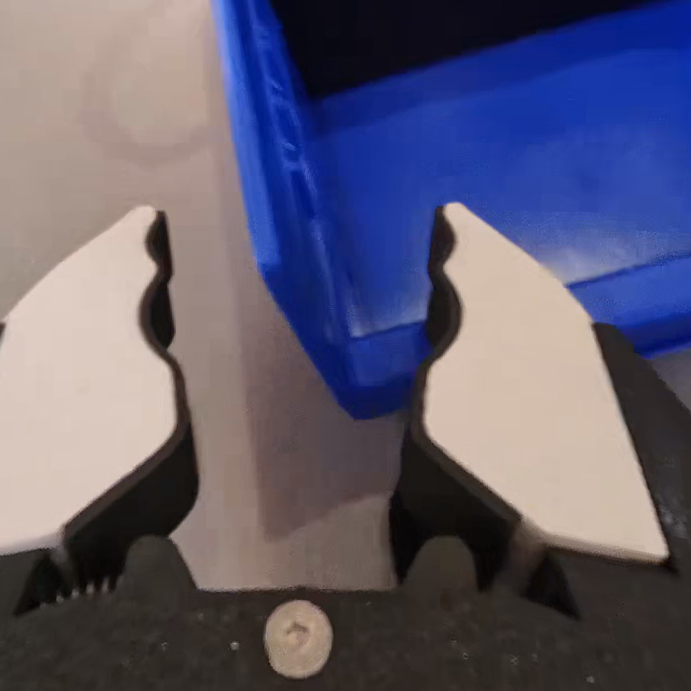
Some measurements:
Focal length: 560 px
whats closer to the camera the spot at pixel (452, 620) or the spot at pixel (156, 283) spot at pixel (452, 620)
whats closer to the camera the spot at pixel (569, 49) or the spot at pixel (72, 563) spot at pixel (72, 563)
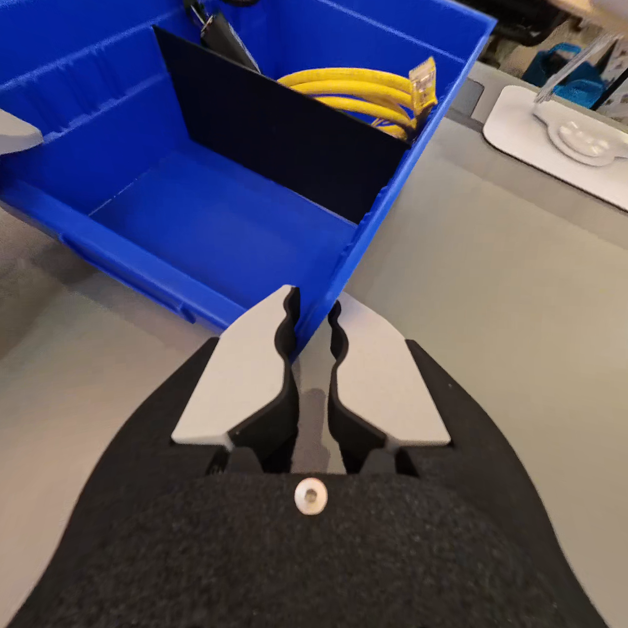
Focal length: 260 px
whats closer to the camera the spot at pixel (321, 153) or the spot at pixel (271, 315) spot at pixel (271, 315)
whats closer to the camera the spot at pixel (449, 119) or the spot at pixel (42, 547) spot at pixel (42, 547)
